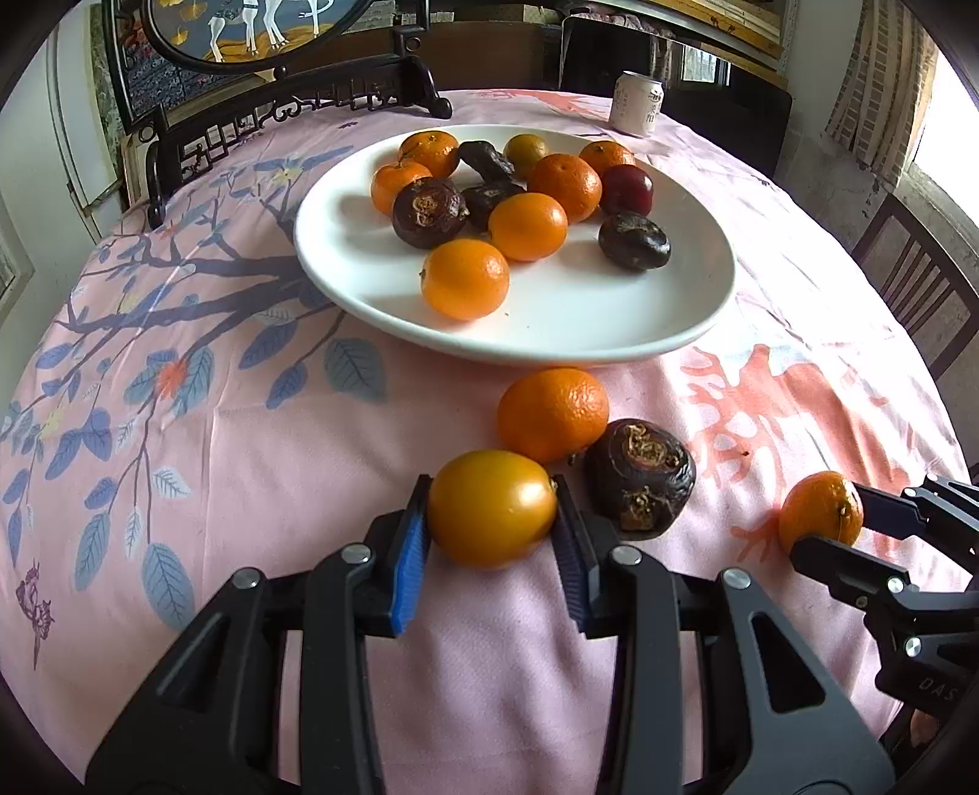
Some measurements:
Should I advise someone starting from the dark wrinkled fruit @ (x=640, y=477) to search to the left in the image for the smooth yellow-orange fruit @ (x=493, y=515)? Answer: yes
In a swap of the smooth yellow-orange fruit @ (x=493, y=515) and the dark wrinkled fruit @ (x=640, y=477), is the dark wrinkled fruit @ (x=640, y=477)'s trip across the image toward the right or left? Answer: left
